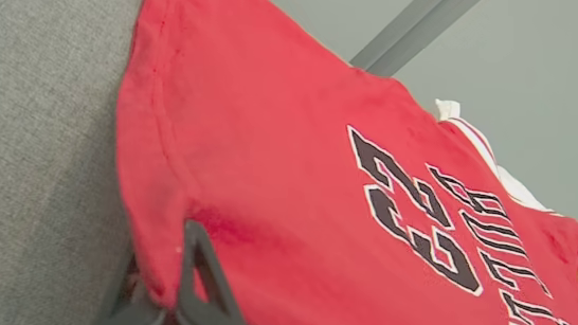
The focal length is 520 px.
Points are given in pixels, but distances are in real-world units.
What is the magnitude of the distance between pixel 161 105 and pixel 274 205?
0.057 m

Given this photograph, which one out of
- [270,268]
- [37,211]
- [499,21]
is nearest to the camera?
[37,211]

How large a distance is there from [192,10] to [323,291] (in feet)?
0.518

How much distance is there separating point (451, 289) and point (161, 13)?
0.618 ft

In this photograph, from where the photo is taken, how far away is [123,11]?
24.2 centimetres

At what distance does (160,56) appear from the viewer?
0.706ft

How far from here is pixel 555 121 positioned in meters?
0.880

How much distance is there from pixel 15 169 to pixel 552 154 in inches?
35.64

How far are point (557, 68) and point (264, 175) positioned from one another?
72.7 centimetres

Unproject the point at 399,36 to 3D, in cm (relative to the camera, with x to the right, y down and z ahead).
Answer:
(14.7, -17.3, 79.9)

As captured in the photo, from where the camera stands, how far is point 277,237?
0.189m

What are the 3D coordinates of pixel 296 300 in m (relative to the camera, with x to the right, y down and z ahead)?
(0.003, 0.046, 0.177)

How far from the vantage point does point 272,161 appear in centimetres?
22.4

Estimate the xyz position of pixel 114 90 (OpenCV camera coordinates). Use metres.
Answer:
(-0.068, -0.029, 0.201)

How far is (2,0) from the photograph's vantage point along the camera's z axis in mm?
189

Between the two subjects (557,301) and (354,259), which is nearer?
(354,259)

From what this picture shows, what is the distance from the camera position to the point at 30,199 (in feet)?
0.473

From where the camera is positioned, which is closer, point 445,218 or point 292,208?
point 292,208

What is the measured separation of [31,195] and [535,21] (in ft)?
2.526

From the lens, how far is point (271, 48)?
0.306 metres

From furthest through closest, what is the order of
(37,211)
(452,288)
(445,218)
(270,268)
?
1. (445,218)
2. (452,288)
3. (270,268)
4. (37,211)

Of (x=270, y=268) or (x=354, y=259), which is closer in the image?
(x=270, y=268)

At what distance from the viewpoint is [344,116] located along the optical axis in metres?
0.316
